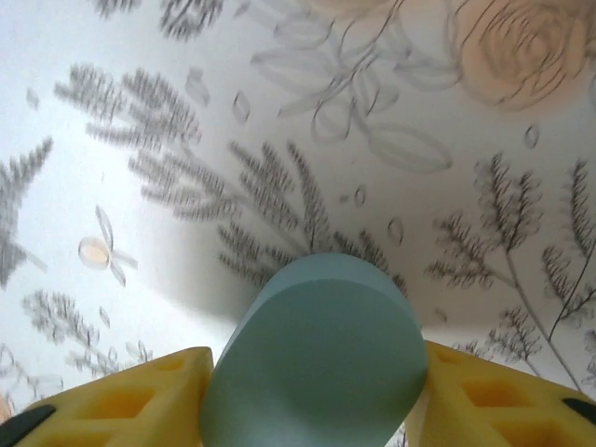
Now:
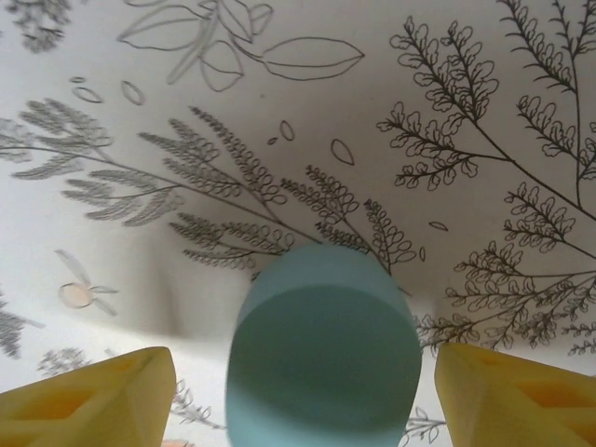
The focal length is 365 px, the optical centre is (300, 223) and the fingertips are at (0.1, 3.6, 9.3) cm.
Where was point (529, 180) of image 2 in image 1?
[524, 307]
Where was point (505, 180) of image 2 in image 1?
[506, 301]
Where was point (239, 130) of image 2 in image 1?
[320, 178]
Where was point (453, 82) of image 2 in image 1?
[506, 215]
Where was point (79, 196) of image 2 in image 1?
[143, 171]
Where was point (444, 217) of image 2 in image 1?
[448, 309]
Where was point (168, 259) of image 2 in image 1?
[200, 255]
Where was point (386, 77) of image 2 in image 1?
[458, 190]
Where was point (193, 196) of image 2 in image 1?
[251, 214]
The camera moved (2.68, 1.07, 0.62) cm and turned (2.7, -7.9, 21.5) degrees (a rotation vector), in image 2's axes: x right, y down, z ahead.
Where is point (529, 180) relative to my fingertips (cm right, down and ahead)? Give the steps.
In image 1: (524, 307)
Lens distortion: small
With the camera's turn undone = (524, 307) rotated by (-2.7, 7.9, -21.5) degrees = (622, 226)
Shift in x = 622 - 529 = 93 px
Pixels from centre = 622 - 300 = 322 px
Depth = (focal length · move right - pixels from centre · move ahead) / shift = (365 · 2.68 - 322 · 0.62) / 93 = (978.2 - 199.64) / 93 = 778.56 / 93 = 8.4 cm
Right of the camera = (x - centre x) · depth / focal length = (529 - 300) · 8.4 / 365 = 5.3 cm
Down from the camera = (y - centre y) · depth / focal length = (180 - 223) · 8.4 / 365 = -1.0 cm
Offset = (right, down, depth) - fingertips = (5.3, -1.0, 8.4) - (0.1, 3.6, 9.3) = (5.2, -4.6, -0.9) cm
Between the fingers? no
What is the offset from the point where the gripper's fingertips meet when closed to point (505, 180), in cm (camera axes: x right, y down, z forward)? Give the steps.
In image 1: (506, 301)
Lens distortion: small
With the camera's turn undone = (506, 301) rotated by (-2.7, 7.9, -21.5) degrees = (599, 227)
Shift in x = 599 - 505 = 94 px
Pixels from centre = 599 - 300 = 299 px
Depth = (focal length · move right - pixels from centre · move ahead) / shift = (365 · 2.68 - 299 · 0.62) / 94 = (978.2 - 185.38) / 94 = 792.82 / 94 = 8.4 cm
Right of the camera = (x - centre x) · depth / focal length = (505 - 300) · 8.4 / 365 = 4.7 cm
Down from the camera = (y - centre y) · depth / focal length = (180 - 223) · 8.4 / 365 = -1.0 cm
Offset = (right, down, depth) - fingertips = (4.7, -1.0, 8.4) - (0.1, 3.6, 9.3) = (4.6, -4.6, -0.9) cm
Between the fingers? no
